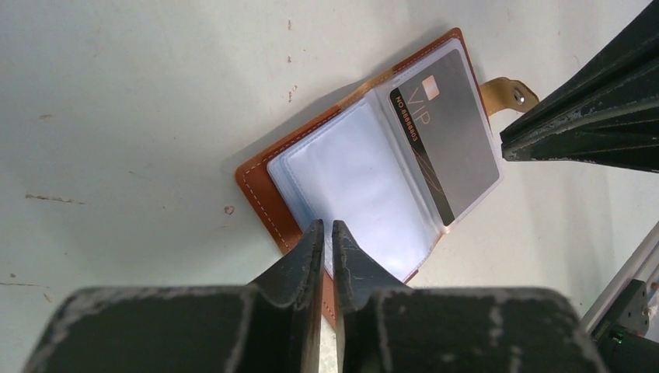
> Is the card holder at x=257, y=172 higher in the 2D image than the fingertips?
yes
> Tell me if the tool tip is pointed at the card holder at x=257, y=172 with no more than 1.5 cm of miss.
no
